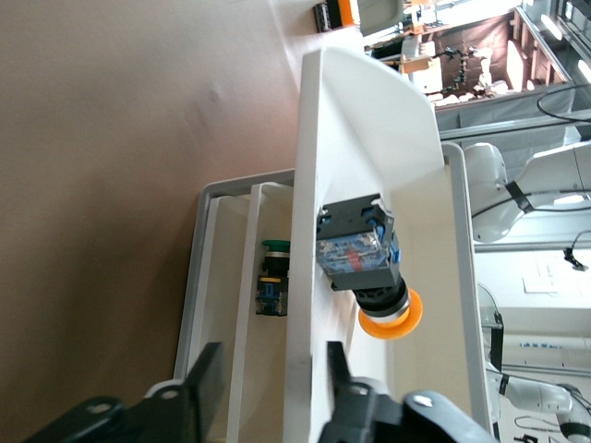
Q1. How much distance separates the camera from point (106, 65) (centimetres)? Tell me briefly.
A1. 31.9 centimeters.

Q2. Quick one: depth of the button near (364, 264) (centimetres)? Answer in a sentence.
A2. It's 18.0 centimeters away.

Q3. Work out how far point (18, 341) is from the camera's viewpoint. Use centimetres. Tell me briefly.
A3. About 24.0 centimeters from the camera.

Q4. What is the distance between the button near (364, 264) and point (86, 365), measured point to point (centimetres)? Tell me briefly.
A4. 24.4 centimeters

Q5. quick q: point (30, 362) under 11 centimeters from the cam?
A5. no

Q6. Quick one: depth of point (224, 84) (centimetres)? Answer in a sentence.
A6. I'd estimate 49.2 centimeters.

Q7. Given point (406, 325) and point (102, 100), return the one closer to the camera. Tell me briefly.
A7. Point (406, 325), I think.

Q8. I want to know how far point (86, 365) is from the camera. Use centimetres. Answer in a sentence.
A8. Point (86, 365) sits about 28.2 centimeters away.

